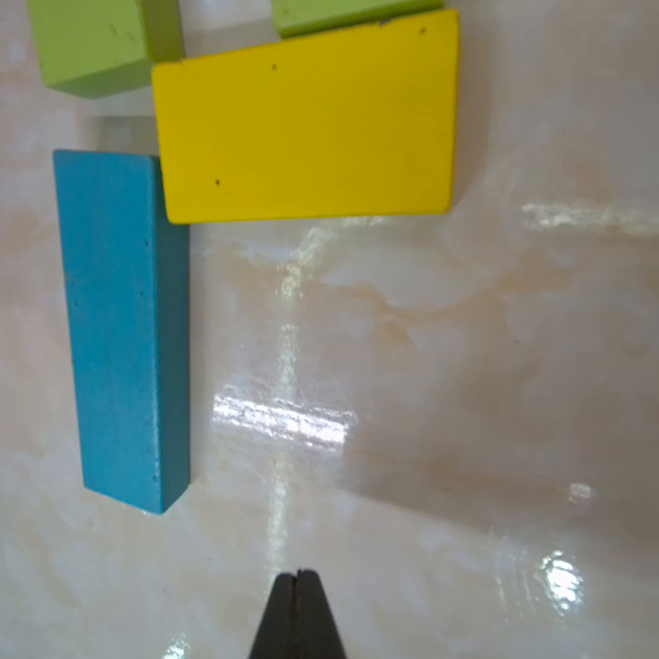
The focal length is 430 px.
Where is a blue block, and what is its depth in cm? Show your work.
Pixel: (126, 327)
Opposite edges: (117, 153), (150, 512)
Size in pixels = √((150 − 117)² + (512 − 153)²) = 361 px
Actual size ≈ 9.0 cm
Distance from the camera = focal length × actual size / size in pixels = 430 × 9.0 / 361 = 10.7 cm
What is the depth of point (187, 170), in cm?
9.5
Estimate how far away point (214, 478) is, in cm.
13.4
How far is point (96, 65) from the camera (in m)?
0.096
